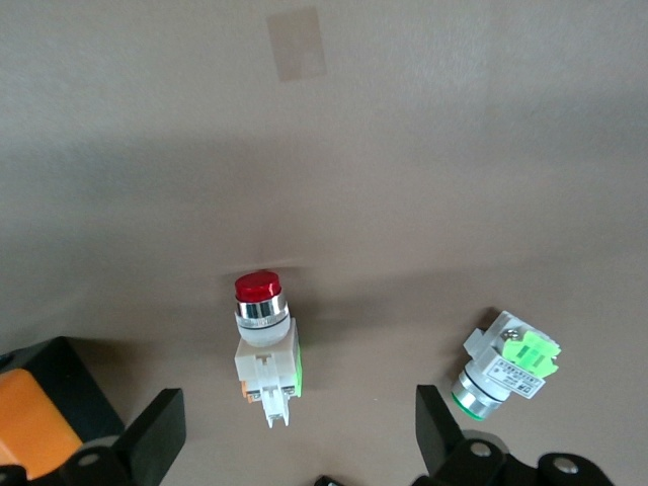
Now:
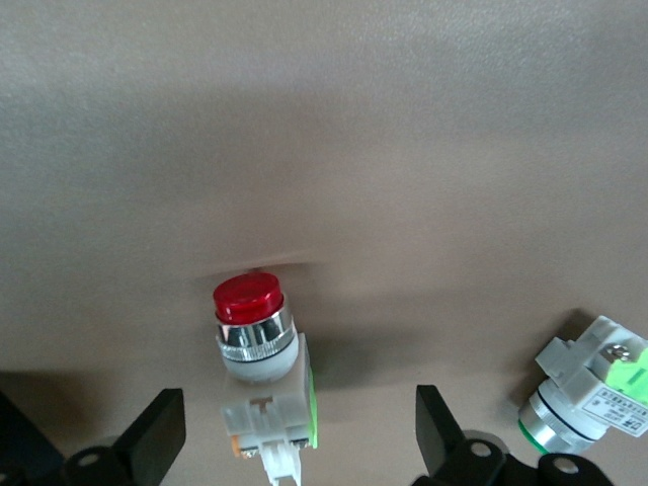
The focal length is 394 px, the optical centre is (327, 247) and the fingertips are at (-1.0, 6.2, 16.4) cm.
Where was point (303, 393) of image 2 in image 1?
[291, 353]
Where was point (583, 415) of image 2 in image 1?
[490, 381]
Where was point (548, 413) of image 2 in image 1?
[469, 383]
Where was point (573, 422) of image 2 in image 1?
[485, 388]
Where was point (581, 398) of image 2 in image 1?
[486, 366]
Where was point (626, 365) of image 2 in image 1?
[514, 342]
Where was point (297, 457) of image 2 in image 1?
[286, 403]
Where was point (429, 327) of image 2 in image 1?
[385, 316]
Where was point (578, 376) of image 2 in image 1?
[486, 352]
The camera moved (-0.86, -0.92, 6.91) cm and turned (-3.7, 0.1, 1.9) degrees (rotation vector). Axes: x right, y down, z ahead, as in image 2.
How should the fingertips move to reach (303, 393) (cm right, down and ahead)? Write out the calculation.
In image 1: (291, 353)
Lens distortion: small
Corrected for the turn = (291, 353) rotated by (3.7, -0.1, -1.9) degrees = (294, 327)
Disparity in y = 327 − 393 = -66 px
Pixels from centre = 327 − 247 = 80 px
Depth = (focal length × move down − pixels from centre × move ahead) ÷ disparity = (394 × (-0.92) − 80 × 6.91) ÷ (-66) = (-362.48 − 552.8) ÷ (-66) = -915.28 ÷ (-66) = 13.9 cm
Right of the camera = (x − centre x) × depth ÷ focal length = (303 − 327) × 13.9 ÷ 394 = -0.8 cm
Down from the camera = (y − centre y) × depth ÷ focal length = (393 − 247) × 13.9 ÷ 394 = 5.2 cm
Offset = (right, down, depth) − fingertips = (-0.8, 5.2, 13.9) − (-1.0, 6.2, 16.4) = (0.2, -1.0, -2.5) cm
Would closing now pinch that exact spot? maybe
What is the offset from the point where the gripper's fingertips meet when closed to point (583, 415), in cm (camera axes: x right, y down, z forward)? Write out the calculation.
In image 1: (490, 381)
Lens distortion: small
Corrected for the turn = (490, 381) rotated by (3.7, -0.1, -1.9) degrees = (490, 348)
Disparity in x = 490 − 583 = -93 px
Pixels from centre = 490 − 327 = 163 px
Depth = (focal length × move right − pixels from centre × move ahead) ÷ disparity = (394 × (-0.86) − 163 × 6.91) ÷ (-93) = (-338.84 − 1126.33) ÷ (-93) = -1465.17 ÷ (-93) = 15.8 cm
Right of the camera = (x − centre x) × depth ÷ focal length = (583 − 327) × 15.8 ÷ 394 = 10.3 cm
Down from the camera = (y − centre y) × depth ÷ focal length = (415 − 247) × 15.8 ÷ 394 = 6.7 cm
Offset = (right, down, depth) − fingertips = (10.3, 6.7, 15.8) − (-1.0, 6.2, 16.4) = (11.3, 0.5, -0.6) cm
Would closing now pinch that exact spot? no
